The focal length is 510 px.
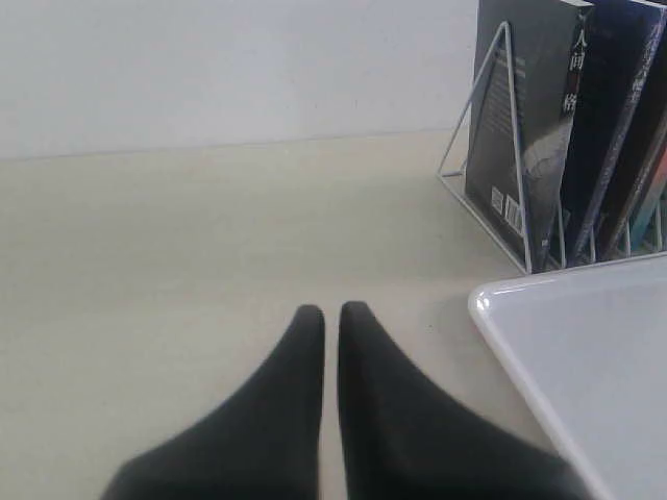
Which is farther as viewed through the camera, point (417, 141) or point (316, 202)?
point (417, 141)

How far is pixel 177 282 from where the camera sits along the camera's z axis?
44.3cm

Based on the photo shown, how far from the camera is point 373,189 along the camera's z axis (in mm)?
577

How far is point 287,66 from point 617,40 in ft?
1.24

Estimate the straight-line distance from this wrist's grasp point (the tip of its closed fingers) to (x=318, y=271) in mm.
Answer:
333

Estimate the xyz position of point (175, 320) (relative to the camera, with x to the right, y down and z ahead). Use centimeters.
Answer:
(-12.3, 7.4, 40.5)

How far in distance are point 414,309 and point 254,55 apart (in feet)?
1.26

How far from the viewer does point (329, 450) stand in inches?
11.84

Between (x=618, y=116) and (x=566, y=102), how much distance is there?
4.3 centimetres

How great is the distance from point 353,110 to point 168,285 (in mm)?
356

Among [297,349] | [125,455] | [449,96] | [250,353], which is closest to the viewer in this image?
[297,349]

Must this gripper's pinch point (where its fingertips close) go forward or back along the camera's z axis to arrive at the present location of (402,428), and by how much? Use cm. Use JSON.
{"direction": "back", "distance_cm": 5.3}

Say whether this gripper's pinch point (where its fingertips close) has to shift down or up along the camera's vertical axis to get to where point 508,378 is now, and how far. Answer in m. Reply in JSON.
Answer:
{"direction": "down", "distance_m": 0.069}

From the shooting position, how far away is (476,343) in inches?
14.76

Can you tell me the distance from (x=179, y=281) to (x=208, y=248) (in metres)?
0.05

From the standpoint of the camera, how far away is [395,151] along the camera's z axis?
2.158 feet

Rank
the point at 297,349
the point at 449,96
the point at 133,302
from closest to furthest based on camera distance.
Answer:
the point at 297,349 < the point at 133,302 < the point at 449,96

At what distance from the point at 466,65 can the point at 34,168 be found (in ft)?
1.83

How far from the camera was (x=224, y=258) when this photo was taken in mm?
470

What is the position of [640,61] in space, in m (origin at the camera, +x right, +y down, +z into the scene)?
(0.213, -0.114, 0.358)

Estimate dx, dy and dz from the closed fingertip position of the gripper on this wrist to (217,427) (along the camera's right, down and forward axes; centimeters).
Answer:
(-1.7, -0.6, -5.2)

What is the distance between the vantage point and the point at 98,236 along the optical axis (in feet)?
1.65

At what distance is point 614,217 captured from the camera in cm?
42.9

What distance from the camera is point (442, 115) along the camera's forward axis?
0.71 metres

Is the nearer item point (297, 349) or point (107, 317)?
point (297, 349)

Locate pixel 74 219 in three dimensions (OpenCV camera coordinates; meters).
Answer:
(-0.265, -0.008, 0.533)

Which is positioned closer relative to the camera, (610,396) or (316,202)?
(610,396)
